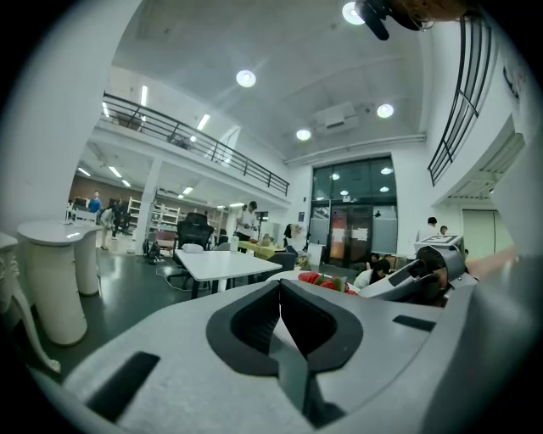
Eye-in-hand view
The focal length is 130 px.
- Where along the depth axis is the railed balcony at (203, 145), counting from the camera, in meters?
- ~3.592m
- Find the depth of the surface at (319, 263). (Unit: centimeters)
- ~496.1cm
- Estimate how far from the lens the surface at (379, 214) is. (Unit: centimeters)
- ~428.7cm
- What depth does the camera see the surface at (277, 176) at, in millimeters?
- ~6326mm
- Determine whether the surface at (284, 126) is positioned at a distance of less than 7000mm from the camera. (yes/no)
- Yes
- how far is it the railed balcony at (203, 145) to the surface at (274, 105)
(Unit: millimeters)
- ~2983mm
